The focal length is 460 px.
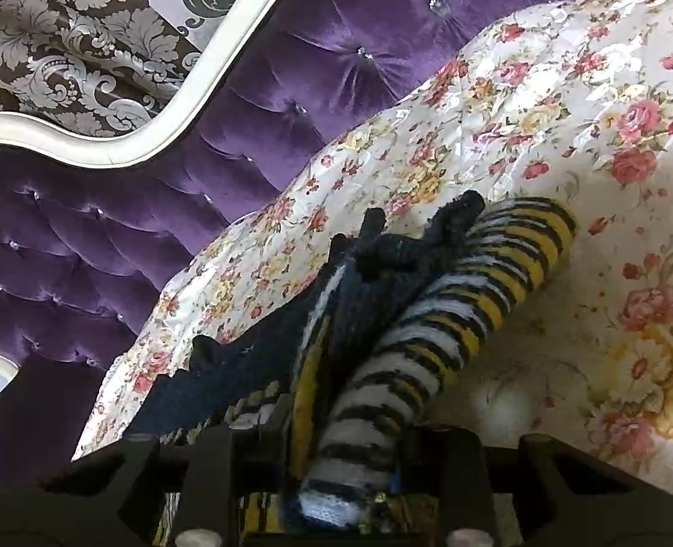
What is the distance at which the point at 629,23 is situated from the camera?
0.214 meters

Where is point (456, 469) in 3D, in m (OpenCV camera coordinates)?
(0.022, 0.035, 0.075)

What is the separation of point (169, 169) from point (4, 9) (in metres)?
0.367

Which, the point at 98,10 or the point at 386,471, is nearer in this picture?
the point at 386,471

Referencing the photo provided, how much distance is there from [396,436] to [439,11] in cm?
37.4

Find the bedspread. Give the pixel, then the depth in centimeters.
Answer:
[638, 157], 16.9 centimeters

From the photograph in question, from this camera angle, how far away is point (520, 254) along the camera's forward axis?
0.117 meters

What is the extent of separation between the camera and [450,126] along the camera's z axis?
30.6 cm

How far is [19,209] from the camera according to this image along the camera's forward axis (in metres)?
0.604

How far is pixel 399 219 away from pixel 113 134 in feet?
1.624

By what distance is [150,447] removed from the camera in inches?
3.25

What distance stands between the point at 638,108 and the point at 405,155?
0.597ft

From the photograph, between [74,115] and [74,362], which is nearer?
[74,115]

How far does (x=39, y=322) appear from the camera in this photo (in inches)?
26.63

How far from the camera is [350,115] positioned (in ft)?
1.426

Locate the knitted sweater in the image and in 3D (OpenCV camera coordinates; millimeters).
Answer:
(429, 322), at (22, 11, 105)

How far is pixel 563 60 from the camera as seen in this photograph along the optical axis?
24.8cm

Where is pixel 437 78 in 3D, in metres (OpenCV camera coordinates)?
(0.088, -0.171, 0.369)

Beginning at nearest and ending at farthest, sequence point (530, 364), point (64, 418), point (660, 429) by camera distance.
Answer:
point (660, 429) → point (530, 364) → point (64, 418)
